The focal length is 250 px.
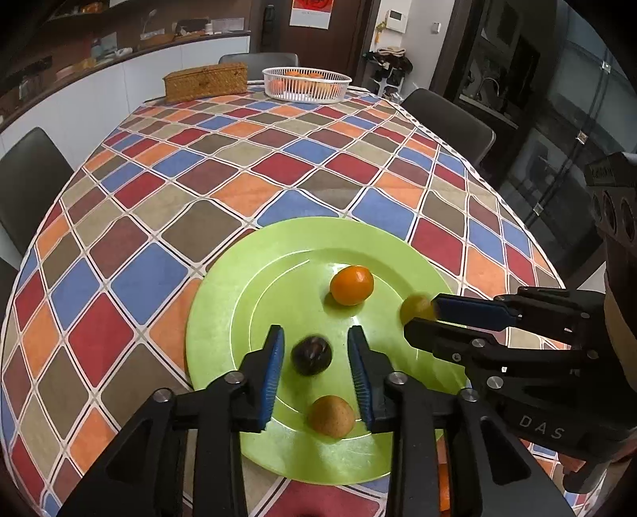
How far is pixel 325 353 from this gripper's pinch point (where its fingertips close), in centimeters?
1.9

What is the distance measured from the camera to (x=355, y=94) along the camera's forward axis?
692mm

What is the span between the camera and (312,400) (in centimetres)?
14.9

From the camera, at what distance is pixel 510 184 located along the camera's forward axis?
39.06 inches

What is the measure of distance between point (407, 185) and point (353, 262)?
194 mm

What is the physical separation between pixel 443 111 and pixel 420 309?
0.679 meters

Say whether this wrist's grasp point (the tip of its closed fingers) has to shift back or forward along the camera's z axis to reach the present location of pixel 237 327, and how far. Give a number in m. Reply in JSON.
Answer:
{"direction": "forward", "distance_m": 0.035}

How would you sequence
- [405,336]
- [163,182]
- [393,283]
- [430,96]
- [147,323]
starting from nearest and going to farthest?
[405,336] < [147,323] < [393,283] < [163,182] < [430,96]

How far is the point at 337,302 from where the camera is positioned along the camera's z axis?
196mm

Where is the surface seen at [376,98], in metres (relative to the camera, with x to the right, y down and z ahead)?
(0.212, -0.607, 0.691)

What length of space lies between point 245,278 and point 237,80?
0.672 metres

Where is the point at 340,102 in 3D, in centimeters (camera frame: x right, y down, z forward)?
(7.1, -48.3, 58.1)

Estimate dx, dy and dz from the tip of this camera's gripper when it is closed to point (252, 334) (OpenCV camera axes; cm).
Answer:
(-4.5, 1.1, 3.8)

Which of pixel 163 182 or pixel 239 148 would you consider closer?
pixel 163 182

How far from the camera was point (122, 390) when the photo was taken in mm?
127

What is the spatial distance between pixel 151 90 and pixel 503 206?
6.367 ft

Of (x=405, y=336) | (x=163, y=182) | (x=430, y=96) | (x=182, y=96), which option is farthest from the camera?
(x=430, y=96)

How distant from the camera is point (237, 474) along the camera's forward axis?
43mm

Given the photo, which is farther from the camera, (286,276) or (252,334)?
(286,276)

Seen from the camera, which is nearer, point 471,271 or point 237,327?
point 237,327

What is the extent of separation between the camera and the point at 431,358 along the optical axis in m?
0.169

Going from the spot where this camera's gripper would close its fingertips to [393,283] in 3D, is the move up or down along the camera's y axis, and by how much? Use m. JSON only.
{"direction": "up", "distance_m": 0.024}

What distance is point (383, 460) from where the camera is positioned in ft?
0.380

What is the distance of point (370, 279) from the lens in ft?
0.611

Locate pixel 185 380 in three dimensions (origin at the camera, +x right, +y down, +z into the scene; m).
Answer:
(-0.093, 0.079, 0.145)

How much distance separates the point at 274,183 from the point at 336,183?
80 millimetres

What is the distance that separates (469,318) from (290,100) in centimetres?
64.1
